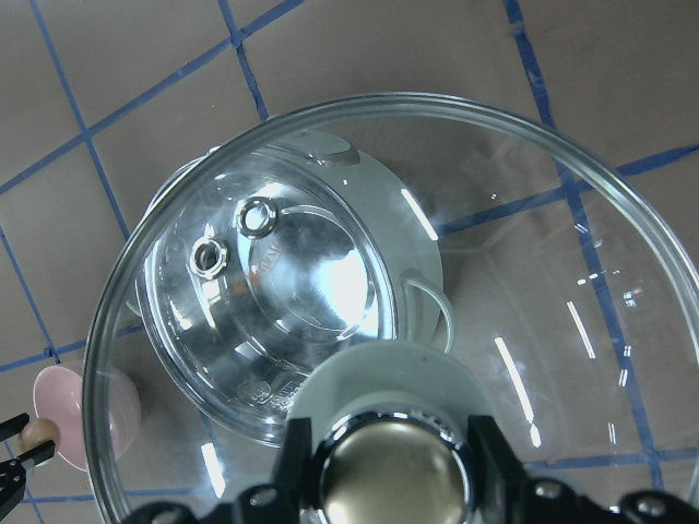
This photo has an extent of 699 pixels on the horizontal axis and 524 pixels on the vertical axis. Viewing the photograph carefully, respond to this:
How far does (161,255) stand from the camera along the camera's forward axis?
0.40 m

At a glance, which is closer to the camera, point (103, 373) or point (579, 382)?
point (103, 373)

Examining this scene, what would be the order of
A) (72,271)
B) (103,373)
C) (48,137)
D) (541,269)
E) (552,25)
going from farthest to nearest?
(72,271) > (48,137) > (541,269) > (552,25) > (103,373)

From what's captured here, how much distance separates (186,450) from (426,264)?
0.46m

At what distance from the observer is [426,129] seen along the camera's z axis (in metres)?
0.43

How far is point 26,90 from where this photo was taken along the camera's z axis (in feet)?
2.05

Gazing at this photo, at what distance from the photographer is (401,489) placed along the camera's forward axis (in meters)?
0.13

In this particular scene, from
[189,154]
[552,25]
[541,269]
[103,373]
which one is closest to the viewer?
[103,373]

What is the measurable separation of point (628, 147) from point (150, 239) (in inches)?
13.34

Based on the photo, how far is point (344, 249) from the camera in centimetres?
44.4

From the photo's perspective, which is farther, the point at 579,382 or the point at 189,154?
the point at 189,154

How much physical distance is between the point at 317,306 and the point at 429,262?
11.9 cm

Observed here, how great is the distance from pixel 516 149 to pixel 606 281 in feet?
0.42

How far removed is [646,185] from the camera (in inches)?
14.82

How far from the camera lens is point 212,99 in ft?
1.69

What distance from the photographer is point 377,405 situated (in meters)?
0.14

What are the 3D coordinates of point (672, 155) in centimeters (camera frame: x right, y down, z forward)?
(22.9, -7.5, 36.5)

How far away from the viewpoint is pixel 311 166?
0.36m

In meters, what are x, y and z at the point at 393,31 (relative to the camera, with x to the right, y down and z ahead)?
(0.032, -0.192, 0.424)

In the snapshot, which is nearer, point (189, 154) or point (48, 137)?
point (189, 154)

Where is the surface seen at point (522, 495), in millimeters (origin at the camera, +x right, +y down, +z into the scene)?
(35, 50, 106)

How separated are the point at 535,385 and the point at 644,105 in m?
0.24

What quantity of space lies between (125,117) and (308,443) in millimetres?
543
